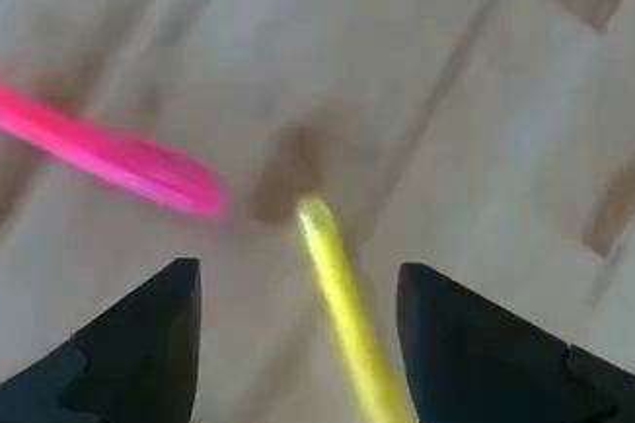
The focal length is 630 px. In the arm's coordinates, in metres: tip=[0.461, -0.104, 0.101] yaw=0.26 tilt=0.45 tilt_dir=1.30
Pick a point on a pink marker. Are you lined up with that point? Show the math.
Pink marker: at (117, 156)
Going straight down, the gripper lands at: (223, 259)
Gap right in the picture ≈ -0.031 m
Gap up in the picture ≈ 0.030 m
Picture right, in the arm's axes = (cos(yaw), sin(yaw)) = (cos(0.26), sin(0.26)) = (0.966, 0.257)
Picture up, in the arm's axes = (-sin(yaw), cos(yaw)) = (-0.257, 0.966)
Move = gap right × picture right + gap up × picture up = -0.031 × (0.966, 0.257) + 0.030 × (-0.257, 0.966) = (-0.038, 0.021) m
Goal = tip + move = (0.461, -0.104) + (-0.038, 0.021) = (0.423, -0.083) m
Distance to move = √((-0.038)² + 0.021²) = 0.043 m
Lined up (within 0.02 m)? 0.043 ≥ 0.02, so no
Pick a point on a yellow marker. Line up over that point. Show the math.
Yellow marker: at (376, 384)
Going straight down, the gripper lands at: (223, 259)
Gap right in the picture ≈ 0.047 m
Gap up in the picture ≈ -0.040 m
Picture right, in the arm's axes = (cos(yaw), sin(yaw)) = (cos(0.26), sin(0.26)) = (0.966, 0.257)
Picture up, in the arm's axes = (-sin(yaw), cos(yaw)) = (-0.257, 0.966)
Move = gap right × picture right + gap up × picture up = 0.047 × (0.966, 0.257) + (-0.040) × (-0.257, 0.966) = (0.056, -0.027) m
Goal = tip + move = (0.461, -0.104) + (0.056, -0.027) = (0.517, -0.131) m
Distance to move = √(0.056² + (-0.027)²) = 0.062 m
Lined up before moving (within 0.02 m)? 0.062 ≥ 0.02, so no
